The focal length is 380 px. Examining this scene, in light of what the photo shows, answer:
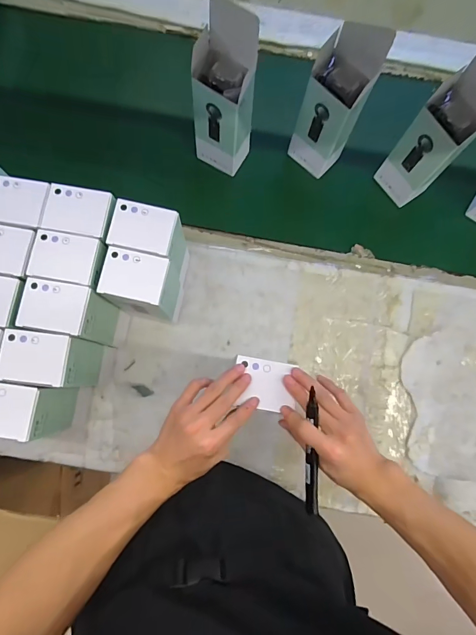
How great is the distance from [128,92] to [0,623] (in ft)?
2.624

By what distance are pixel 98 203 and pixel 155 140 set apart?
0.365m

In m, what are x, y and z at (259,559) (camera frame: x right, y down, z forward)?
(0.021, 0.237, 0.374)

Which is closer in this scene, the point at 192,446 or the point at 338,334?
the point at 192,446

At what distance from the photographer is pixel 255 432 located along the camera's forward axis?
0.664 meters

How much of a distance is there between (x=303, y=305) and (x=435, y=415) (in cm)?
29.6

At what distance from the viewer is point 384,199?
28.99 inches

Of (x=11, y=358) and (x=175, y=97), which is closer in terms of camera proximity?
(x=11, y=358)

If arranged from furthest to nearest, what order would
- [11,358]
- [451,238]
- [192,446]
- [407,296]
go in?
[451,238] → [407,296] → [11,358] → [192,446]

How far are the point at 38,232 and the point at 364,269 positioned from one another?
531mm

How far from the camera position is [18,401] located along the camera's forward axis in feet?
1.469

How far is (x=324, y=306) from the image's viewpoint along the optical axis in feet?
2.201

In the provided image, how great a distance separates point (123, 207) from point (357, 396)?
0.479m

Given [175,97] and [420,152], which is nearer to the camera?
[420,152]

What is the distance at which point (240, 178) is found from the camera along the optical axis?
817mm

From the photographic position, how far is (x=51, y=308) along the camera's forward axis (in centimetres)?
46.7

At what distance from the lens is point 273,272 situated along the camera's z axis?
2.221ft

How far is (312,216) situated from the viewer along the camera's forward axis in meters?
0.799

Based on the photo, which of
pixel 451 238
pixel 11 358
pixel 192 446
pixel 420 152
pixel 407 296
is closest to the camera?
pixel 192 446

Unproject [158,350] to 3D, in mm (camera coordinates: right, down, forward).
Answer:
(-135, 55, 648)

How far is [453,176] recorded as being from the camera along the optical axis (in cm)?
69.2

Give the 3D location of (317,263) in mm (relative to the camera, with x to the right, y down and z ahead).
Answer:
(145, -98, 693)

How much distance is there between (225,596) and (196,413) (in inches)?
6.63
